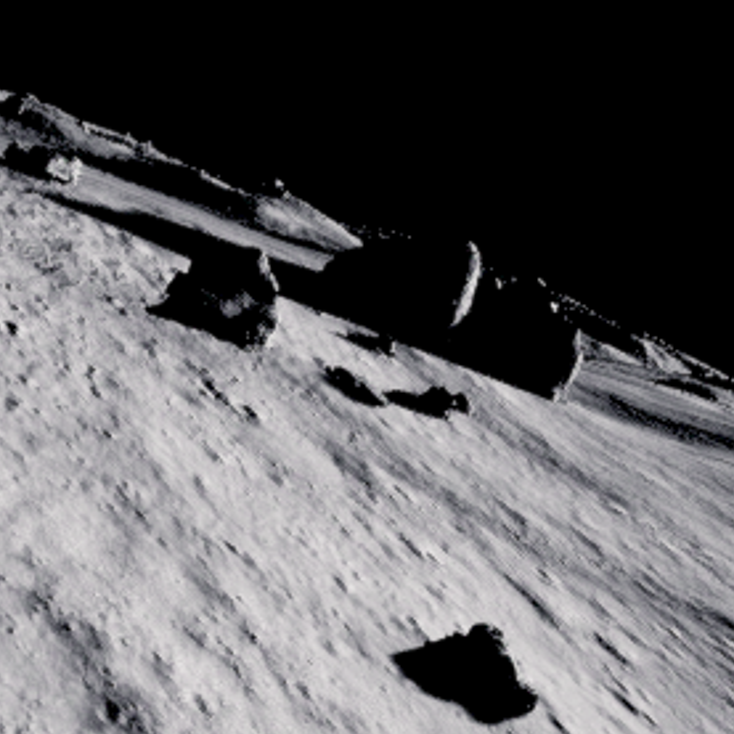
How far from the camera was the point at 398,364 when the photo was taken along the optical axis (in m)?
41.7

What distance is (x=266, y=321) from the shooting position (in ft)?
63.4

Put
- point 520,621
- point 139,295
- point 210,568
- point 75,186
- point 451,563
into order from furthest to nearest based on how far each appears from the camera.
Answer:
point 75,186, point 139,295, point 451,563, point 520,621, point 210,568

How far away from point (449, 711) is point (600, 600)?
11.2 m

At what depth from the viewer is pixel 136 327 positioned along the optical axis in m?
24.5

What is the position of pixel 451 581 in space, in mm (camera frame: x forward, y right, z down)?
(18423, 1930, 4858)

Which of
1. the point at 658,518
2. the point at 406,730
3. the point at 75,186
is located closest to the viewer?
the point at 406,730

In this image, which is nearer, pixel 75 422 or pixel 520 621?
pixel 75 422

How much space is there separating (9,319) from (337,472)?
27.2ft

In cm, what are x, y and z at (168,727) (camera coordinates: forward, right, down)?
(952, -223, 414)

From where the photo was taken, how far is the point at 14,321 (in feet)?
65.4

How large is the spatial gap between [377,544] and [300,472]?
287cm

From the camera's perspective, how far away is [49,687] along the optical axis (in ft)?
30.2

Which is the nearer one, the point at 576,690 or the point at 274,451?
the point at 576,690

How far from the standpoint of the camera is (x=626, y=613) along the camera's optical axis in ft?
74.5

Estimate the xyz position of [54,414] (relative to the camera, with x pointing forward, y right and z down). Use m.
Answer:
(16.18, -5.68, 0.99)

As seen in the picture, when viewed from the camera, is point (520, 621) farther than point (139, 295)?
No

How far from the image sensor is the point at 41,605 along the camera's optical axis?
10520mm

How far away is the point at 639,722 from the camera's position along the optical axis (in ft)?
52.8

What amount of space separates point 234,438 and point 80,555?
8.06 meters

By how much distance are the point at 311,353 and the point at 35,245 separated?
1056 centimetres

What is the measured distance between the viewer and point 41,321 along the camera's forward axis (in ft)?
68.4

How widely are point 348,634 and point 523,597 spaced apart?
7.38m
